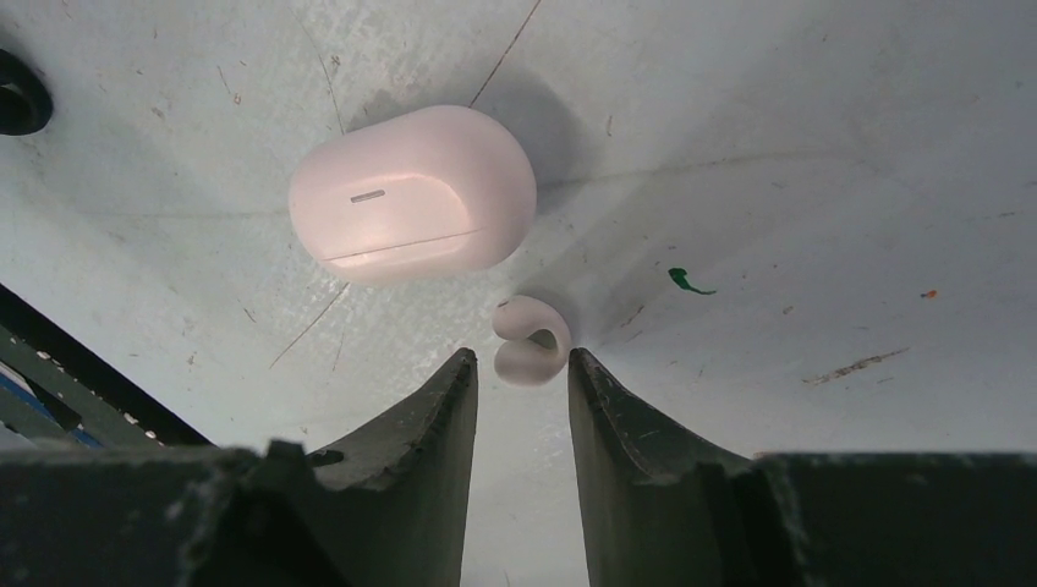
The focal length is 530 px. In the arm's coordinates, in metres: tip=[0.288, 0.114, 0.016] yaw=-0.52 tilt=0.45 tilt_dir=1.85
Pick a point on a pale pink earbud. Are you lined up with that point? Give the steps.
Pale pink earbud: at (532, 340)
Spot straight below the gripper: (520, 357)
Gap right in the picture ~ 0.002 m
Gap up in the picture ~ 0.003 m
Picture right, in the arm's axes = (cos(yaw), sin(yaw)) = (cos(-0.52), sin(-0.52)) = (0.868, -0.497)
Picture up, in the arm's axes = (-sin(yaw), cos(yaw)) = (0.497, 0.868)
Move = gap right * picture right + gap up * picture up = 0.002 * (0.868, -0.497) + 0.003 * (0.497, 0.868) = (0.003, 0.002) m
Target = tip + move = (0.288, 0.114) + (0.003, 0.002) = (0.291, 0.116) m
Length of the move = sqrt(0.003**2 + 0.002**2) = 0.004 m
Lined up (within 0.02 m)? 0.004 < 0.02, so yes
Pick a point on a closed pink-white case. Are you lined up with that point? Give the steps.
Closed pink-white case: at (412, 193)
Spot straight below the gripper: (520, 357)
Gap right in the picture ~ -0.019 m
Gap up in the picture ~ 0.053 m
Picture right, in the arm's axes = (cos(yaw), sin(yaw)) = (cos(-0.52), sin(-0.52)) = (0.868, -0.497)
Picture up, in the arm's axes = (-sin(yaw), cos(yaw)) = (0.497, 0.868)
Move = gap right * picture right + gap up * picture up = -0.019 * (0.868, -0.497) + 0.053 * (0.497, 0.868) = (0.010, 0.055) m
Target = tip + move = (0.288, 0.114) + (0.010, 0.055) = (0.298, 0.169) m
Length of the move = sqrt(0.010**2 + 0.055**2) = 0.056 m
Lined up (within 0.02 m)? 0.056 >= 0.02, so no
